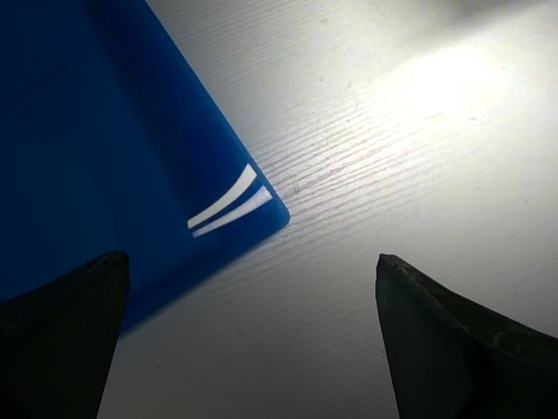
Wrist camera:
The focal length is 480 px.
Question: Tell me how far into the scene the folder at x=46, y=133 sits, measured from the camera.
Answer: 316 millimeters

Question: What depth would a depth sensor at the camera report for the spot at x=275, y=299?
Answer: 298 millimeters

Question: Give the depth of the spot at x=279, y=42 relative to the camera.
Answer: 332 millimeters

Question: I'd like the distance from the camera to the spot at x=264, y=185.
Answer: 305 millimeters

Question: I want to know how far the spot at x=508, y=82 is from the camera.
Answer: 315 millimeters

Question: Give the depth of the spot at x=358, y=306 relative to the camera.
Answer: 294 millimeters

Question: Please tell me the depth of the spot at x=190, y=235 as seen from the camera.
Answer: 299 millimeters

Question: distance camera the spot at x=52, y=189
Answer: 309 millimeters

